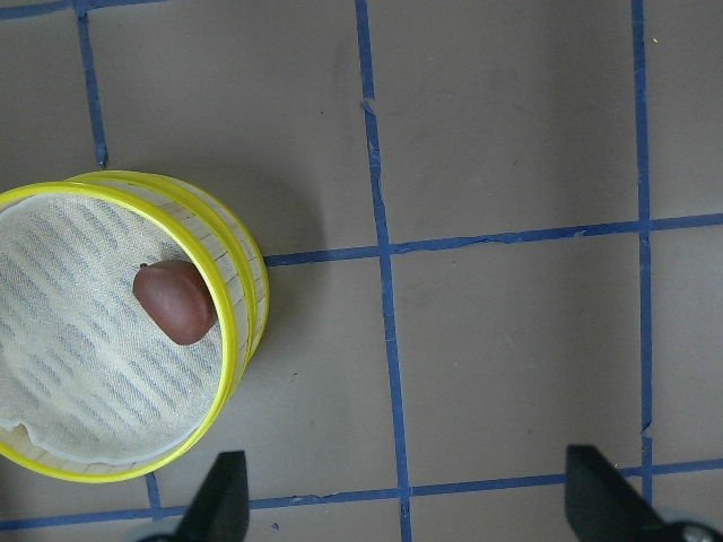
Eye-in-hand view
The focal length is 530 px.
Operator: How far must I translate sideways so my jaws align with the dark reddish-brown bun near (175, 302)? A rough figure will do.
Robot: left 15 centimetres
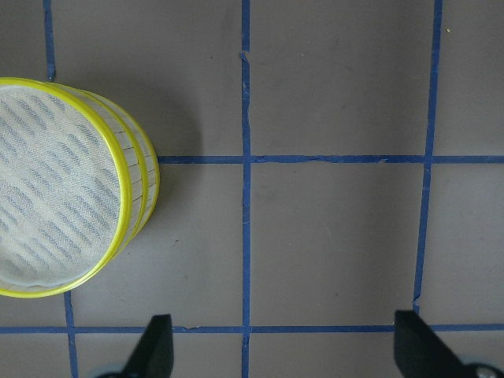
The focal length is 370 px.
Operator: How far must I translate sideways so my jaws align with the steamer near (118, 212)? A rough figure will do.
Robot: left 16 centimetres
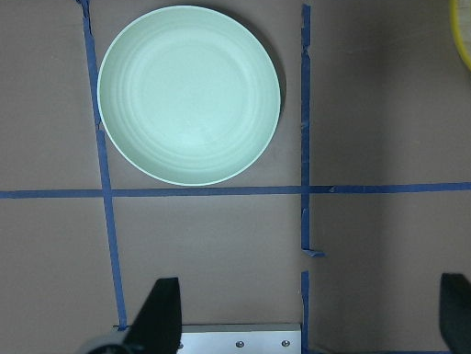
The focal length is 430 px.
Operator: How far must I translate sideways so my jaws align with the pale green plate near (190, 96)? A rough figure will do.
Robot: left 11 centimetres
